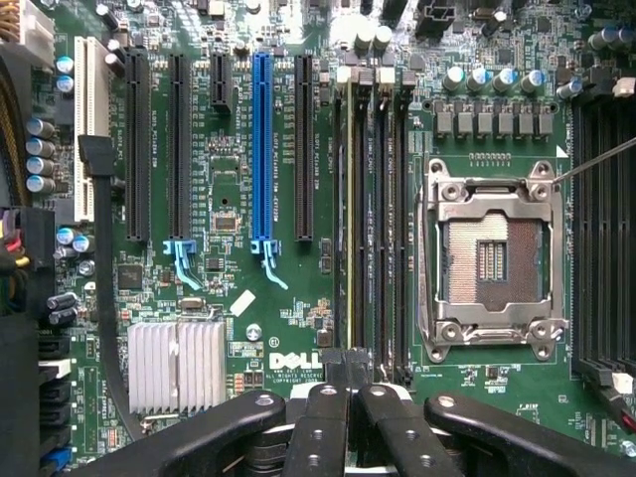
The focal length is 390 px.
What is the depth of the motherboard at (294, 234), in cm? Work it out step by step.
Actual size ≈ 26.1 cm
Edge pixels: (57, 234), (575, 234)
Size in pixels = 575 - 57 = 518 px
Distance from the camera = focal length · actual size / size in pixels = 390 · 26.1 / 518 = 19.7 cm
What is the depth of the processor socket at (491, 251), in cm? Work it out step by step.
Actual size ≈ 8.3 cm
Edge pixels: (490, 179), (493, 344)
Size in pixels = √((493 - 490)² + (344 - 179)²) = 165 px
Distance from the camera = focal length · actual size / size in pixels = 390 · 8.3 / 165 = 19.6 cm
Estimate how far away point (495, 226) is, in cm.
19.7
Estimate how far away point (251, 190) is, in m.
0.197
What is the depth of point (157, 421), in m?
0.193
